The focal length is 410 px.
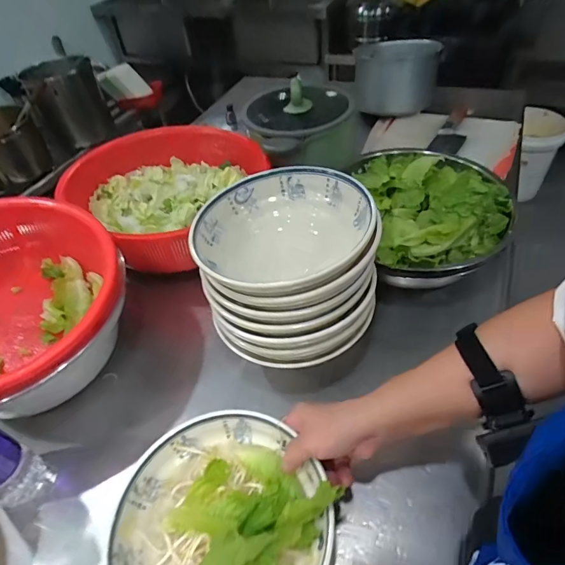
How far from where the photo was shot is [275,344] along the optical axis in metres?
0.476

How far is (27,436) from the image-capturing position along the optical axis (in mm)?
569

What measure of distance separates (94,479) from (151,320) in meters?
0.257

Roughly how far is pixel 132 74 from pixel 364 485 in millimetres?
2353

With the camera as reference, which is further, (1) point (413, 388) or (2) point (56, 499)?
(2) point (56, 499)

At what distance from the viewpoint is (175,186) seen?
2.720ft

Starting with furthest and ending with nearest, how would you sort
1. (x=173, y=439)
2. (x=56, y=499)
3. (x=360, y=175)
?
1. (x=360, y=175)
2. (x=56, y=499)
3. (x=173, y=439)

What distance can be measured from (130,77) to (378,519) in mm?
2425

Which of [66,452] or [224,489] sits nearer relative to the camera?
[224,489]

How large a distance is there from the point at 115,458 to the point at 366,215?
1.528ft

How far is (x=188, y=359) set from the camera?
647 mm

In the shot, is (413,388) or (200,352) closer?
(413,388)

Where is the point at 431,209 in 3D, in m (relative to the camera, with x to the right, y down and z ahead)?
(0.232, -0.114, 0.636)

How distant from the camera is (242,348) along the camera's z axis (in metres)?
0.506

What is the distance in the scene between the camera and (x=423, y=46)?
1030 mm

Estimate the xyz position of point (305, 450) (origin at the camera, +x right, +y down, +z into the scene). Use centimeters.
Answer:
(2.3, 16.5, 40.2)

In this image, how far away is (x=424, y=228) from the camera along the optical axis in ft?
2.050

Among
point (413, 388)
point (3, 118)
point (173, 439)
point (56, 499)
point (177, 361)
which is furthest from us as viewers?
point (3, 118)

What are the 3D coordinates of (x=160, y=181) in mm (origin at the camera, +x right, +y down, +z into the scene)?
(-263, -218, 880)

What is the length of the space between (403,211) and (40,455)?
0.629 metres

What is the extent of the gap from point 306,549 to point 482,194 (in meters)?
0.518

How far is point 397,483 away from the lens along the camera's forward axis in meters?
0.477

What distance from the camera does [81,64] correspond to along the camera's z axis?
1.883 meters
